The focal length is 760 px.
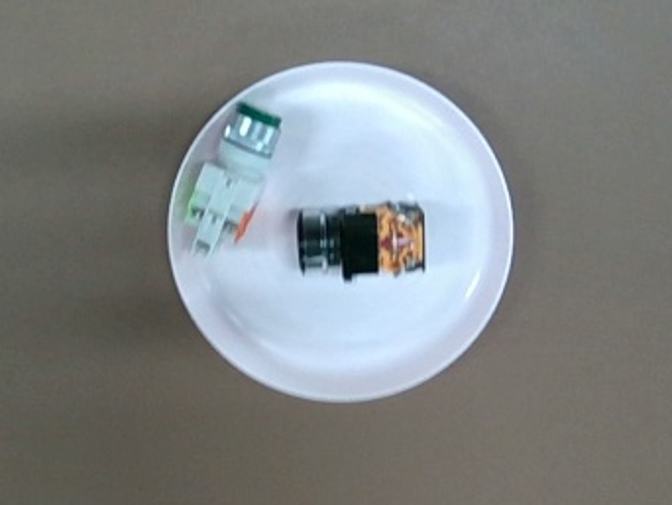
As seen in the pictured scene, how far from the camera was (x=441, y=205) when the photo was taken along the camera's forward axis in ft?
1.36

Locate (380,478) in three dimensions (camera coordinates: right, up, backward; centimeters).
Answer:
(2.7, -13.6, -45.6)

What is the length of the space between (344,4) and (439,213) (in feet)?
0.40

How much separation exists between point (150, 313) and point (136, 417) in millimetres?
66

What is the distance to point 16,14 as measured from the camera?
401 millimetres

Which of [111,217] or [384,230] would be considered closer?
[384,230]

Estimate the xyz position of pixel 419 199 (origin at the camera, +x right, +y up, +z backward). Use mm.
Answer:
(46, 29, -416)

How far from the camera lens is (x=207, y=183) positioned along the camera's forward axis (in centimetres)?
38.3

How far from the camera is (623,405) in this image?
1.444 feet

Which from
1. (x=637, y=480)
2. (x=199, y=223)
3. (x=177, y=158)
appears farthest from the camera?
(x=637, y=480)

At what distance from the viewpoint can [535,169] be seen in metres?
0.41

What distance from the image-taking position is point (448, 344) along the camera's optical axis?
42.5cm

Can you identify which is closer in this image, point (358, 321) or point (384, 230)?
point (384, 230)

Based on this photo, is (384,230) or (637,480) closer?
(384,230)

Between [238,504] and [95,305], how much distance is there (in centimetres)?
14.8

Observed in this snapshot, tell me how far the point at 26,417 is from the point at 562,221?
1.091ft

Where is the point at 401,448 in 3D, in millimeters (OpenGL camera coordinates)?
(39, -117, -451)

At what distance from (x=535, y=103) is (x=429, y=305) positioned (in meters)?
0.12

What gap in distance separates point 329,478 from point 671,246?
23.9 centimetres

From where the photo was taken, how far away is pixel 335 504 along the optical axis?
1.511 ft

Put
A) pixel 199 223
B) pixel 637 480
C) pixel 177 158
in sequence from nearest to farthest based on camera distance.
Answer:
pixel 199 223
pixel 177 158
pixel 637 480

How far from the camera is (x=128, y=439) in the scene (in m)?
0.45

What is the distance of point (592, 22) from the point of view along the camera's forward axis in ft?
1.29
